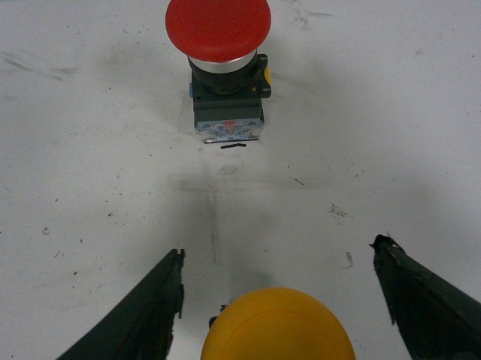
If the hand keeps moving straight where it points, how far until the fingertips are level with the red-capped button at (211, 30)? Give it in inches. About 1.8 inches.
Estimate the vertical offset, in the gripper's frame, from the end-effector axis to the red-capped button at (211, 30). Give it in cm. It's 6.4 centimeters up.
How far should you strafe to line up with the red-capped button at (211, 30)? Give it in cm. Just about 1.9 centimeters left.
